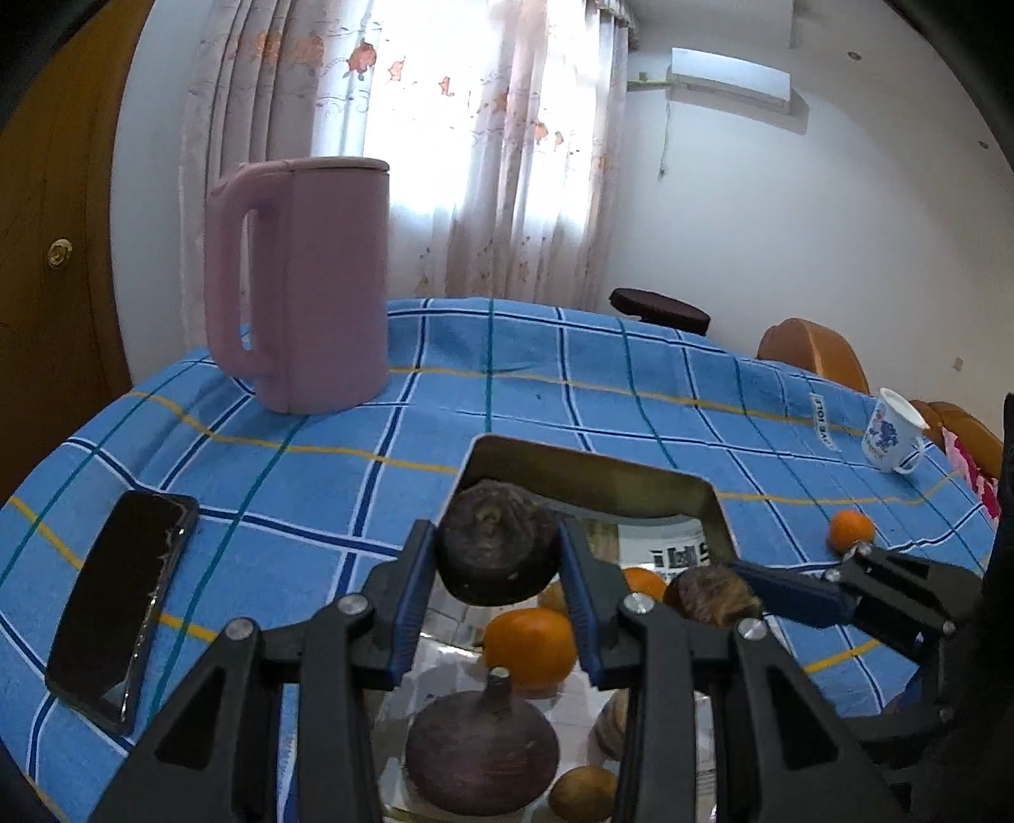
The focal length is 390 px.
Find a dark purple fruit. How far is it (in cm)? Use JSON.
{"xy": [497, 550], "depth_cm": 10.7}
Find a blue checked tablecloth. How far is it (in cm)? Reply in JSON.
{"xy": [317, 480], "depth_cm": 23.3}
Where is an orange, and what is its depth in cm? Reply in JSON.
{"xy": [532, 644], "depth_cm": 12.7}
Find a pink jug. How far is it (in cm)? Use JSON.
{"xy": [305, 286], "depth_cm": 25.6}
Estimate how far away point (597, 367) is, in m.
0.409
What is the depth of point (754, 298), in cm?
197.2
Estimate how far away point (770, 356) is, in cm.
158.1
